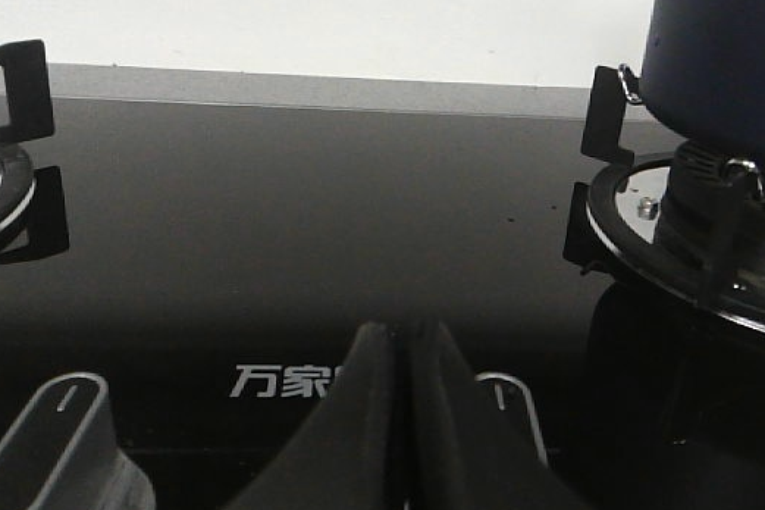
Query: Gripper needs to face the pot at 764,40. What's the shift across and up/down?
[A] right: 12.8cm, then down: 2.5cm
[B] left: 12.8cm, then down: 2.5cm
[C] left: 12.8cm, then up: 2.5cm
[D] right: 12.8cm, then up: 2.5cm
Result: D
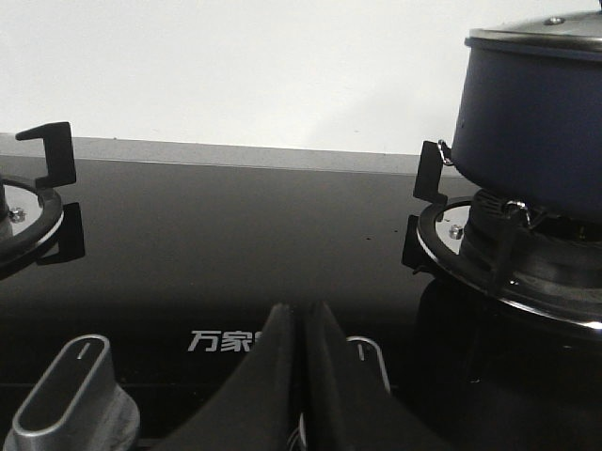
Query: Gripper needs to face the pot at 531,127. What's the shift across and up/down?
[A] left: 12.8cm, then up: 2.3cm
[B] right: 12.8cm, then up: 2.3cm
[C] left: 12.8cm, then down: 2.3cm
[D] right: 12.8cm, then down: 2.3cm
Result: B
